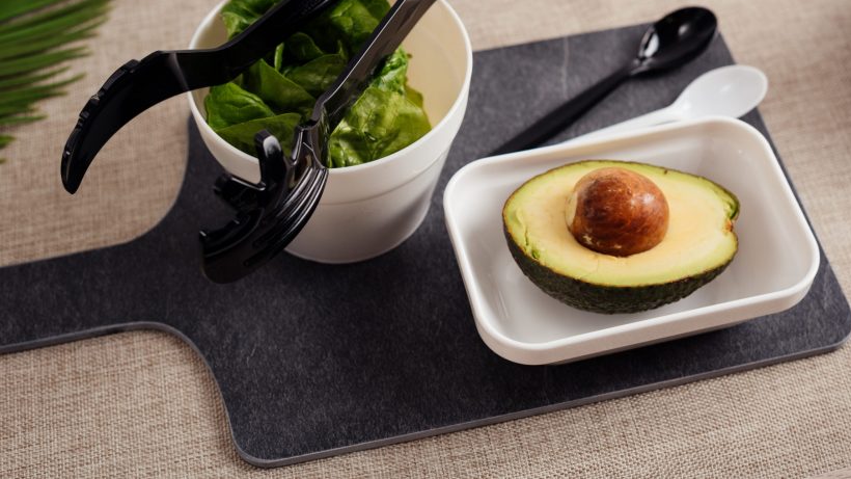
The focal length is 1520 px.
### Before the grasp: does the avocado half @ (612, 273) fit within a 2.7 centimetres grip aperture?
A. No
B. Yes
A.

